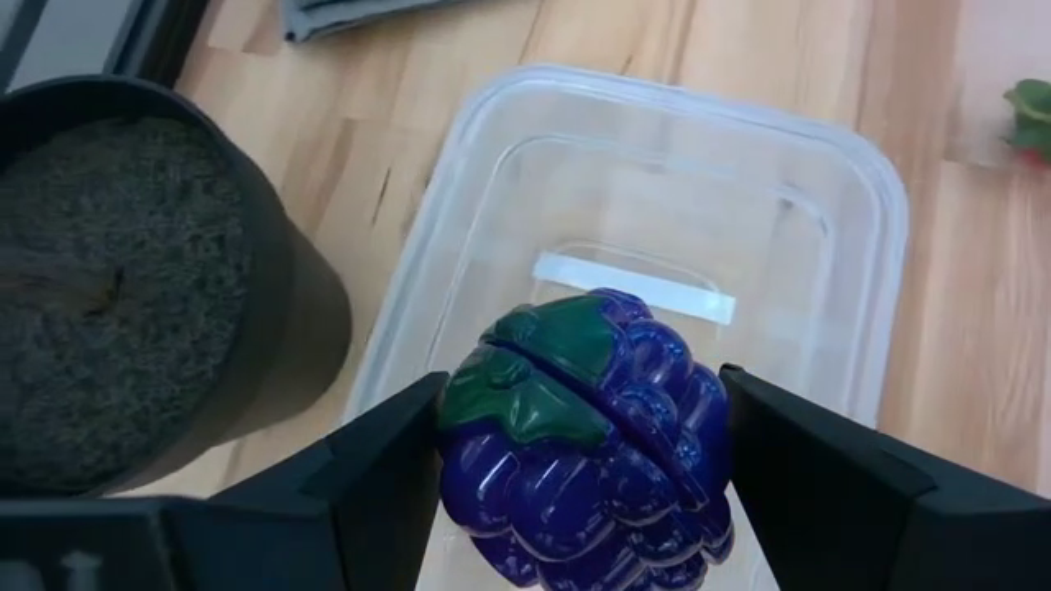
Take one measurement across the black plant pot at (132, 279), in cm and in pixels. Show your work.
True span ~ 10.5 cm
Edges: (175, 96), (175, 470)
Apparent span = 470 - 96 = 374 px
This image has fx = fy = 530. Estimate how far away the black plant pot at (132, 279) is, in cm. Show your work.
Depth = focal length * true span / apparent span = 530 * 10.5 / 374 = 14.9 cm
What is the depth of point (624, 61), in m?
0.24
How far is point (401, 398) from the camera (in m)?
0.09
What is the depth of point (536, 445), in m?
0.07
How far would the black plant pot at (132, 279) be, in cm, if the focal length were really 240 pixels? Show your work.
Depth = focal length * true span / apparent span = 240 * 10.5 / 374 = 6.7 cm
